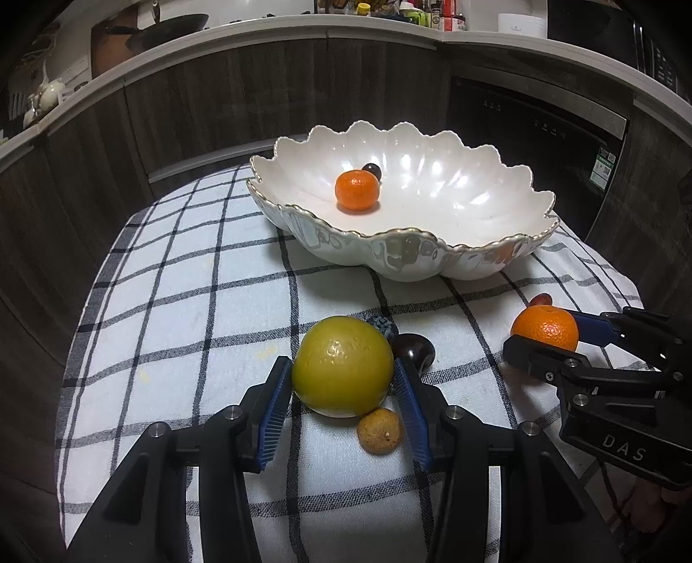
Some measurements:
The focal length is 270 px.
> how wide the yellow fruit at <342, 372> is in inches?
approx. 1.6 inches
> distance from camera to the small brown fruit at <378, 431> in inches?
approx. 4.1 inches
> Is the dark cherry at <414, 347> or is the yellow fruit at <342, 372> the farther one from the camera?
the dark cherry
